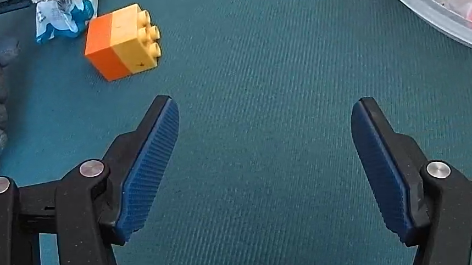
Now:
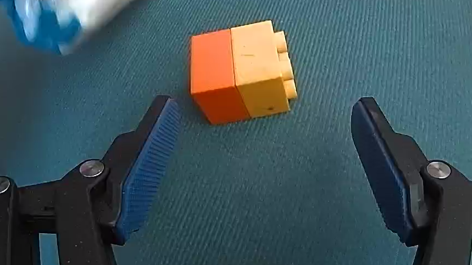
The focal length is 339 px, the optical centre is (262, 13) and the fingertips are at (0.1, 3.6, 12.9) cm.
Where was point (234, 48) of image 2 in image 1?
[112, 24]
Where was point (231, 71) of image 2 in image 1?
[109, 38]
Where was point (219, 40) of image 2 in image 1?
[104, 20]
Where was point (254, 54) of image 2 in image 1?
[122, 26]
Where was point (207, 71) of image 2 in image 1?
[96, 41]
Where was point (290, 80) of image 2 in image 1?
[151, 43]
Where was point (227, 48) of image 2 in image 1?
[108, 24]
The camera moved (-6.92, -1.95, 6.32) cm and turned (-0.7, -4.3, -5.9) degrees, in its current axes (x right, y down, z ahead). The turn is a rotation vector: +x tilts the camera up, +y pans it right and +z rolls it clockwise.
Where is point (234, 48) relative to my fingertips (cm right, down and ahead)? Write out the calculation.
In image 1: (112, 24)
Lens distortion: too large to triangulate
Estimated depth ≈ 14.6 cm
Right of the camera = (x - centre x) × depth / focal length = (234 - 262) × 14.6 / 339 = -1.2 cm
Down from the camera = (y - centre y) × depth / focal length = (48 - 13) × 14.6 / 339 = 1.5 cm
From the fingertips = (right, down, depth) - fingertips = (-1.2, 1.5, 14.6) - (0.1, 3.6, 12.9) = (-1.3, -2.1, 1.7) cm
Between the fingers? no
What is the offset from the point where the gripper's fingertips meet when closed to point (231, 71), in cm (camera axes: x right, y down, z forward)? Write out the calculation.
In image 1: (109, 38)
Lens distortion: too large to triangulate
Estimated depth ≈ 13.9 cm
Right of the camera = (x - centre x) × depth / focal length = (231 - 262) × 13.9 / 339 = -1.3 cm
Down from the camera = (y - centre y) × depth / focal length = (71 - 13) × 13.9 / 339 = 2.4 cm
From the fingertips = (right, down, depth) - fingertips = (-1.3, 2.4, 13.9) - (0.1, 3.6, 12.9) = (-1.4, -1.2, 1.0) cm
Between the fingers? maybe
